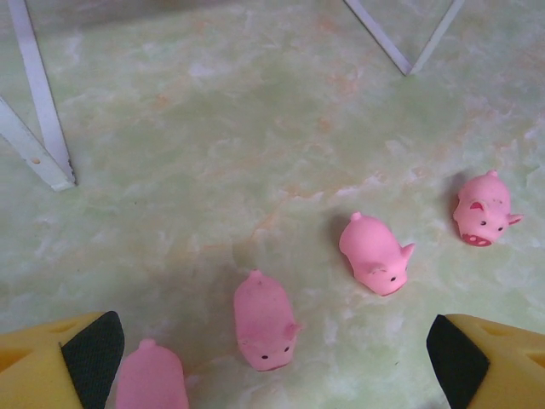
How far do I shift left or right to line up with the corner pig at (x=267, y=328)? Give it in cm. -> It comes to 0.4 cm to the left.
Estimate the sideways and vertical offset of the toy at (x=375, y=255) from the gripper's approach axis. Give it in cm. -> To line the gripper up with the toy at (x=375, y=255) in its own frame, it should move 5.5 cm to the right and 4.3 cm down.
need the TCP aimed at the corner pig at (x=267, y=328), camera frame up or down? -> It has to go down to point at the corner pig at (x=267, y=328).
